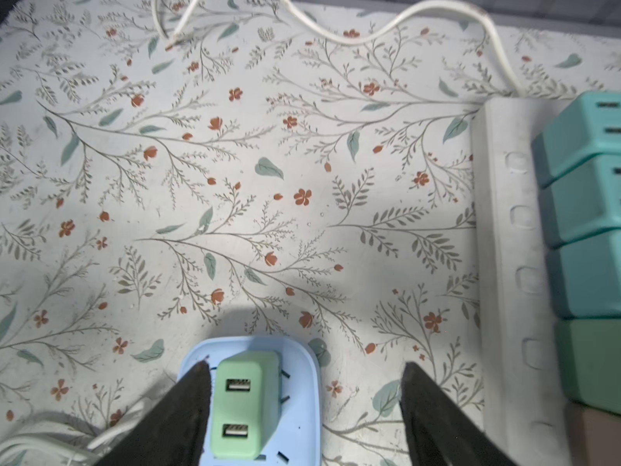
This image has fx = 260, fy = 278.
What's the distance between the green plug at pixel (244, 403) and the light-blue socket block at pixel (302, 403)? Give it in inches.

About 2.1 in.

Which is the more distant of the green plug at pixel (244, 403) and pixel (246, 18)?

Pixel (246, 18).

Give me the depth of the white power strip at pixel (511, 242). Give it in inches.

About 7.2 in.

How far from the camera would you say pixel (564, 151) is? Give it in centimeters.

About 17.2 cm.

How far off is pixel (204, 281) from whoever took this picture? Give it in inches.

About 8.9 in.

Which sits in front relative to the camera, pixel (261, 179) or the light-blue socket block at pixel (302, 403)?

The light-blue socket block at pixel (302, 403).

